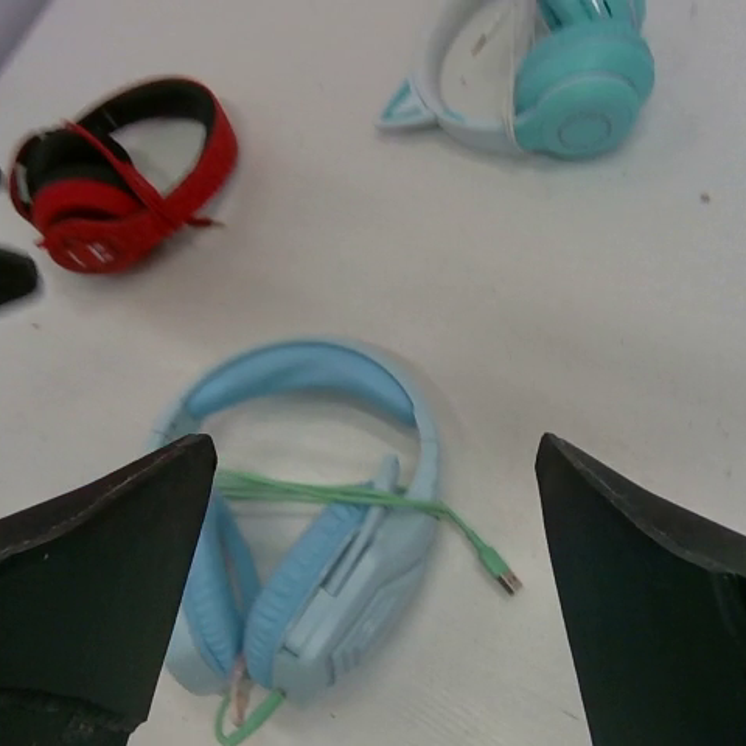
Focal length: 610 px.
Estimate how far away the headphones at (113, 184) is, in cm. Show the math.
Real size ≈ 16.6 cm
Opposite edges: (33, 224), (230, 127)
Size in pixels = √((230 - 33)² + (224 - 127)²) = 220 px
Depth = focal length · real size / size in pixels = 610 · 16.6 / 220 = 46.0 cm
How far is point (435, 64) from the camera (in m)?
0.479
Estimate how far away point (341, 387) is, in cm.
38.9
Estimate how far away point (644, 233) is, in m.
0.401
